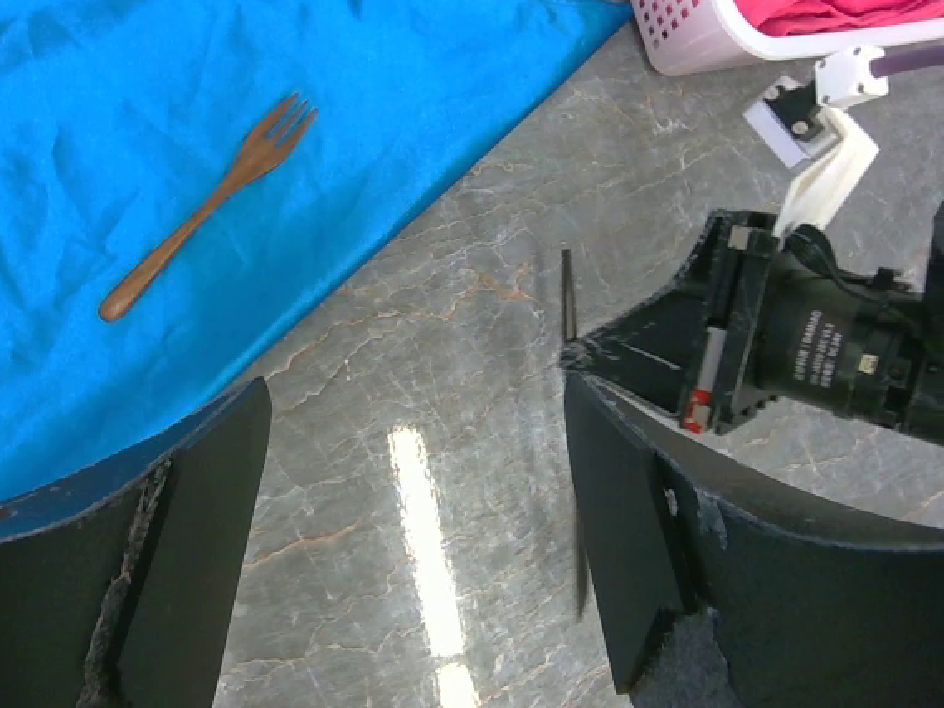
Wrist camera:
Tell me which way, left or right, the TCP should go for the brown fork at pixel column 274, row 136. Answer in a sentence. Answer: Aligning the TCP with the brown fork at pixel column 274, row 136 requires a shift to the left.
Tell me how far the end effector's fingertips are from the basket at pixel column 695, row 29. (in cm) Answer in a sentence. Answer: The basket at pixel column 695, row 29 is located 36.2 cm from the end effector's fingertips.
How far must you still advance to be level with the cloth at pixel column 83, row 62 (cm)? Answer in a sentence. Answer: The cloth at pixel column 83, row 62 lies ahead of the gripper tips, along the gripper axis, by 24.2 cm.
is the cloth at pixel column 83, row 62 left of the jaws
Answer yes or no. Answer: Yes
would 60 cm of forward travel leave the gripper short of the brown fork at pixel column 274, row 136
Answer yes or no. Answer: No
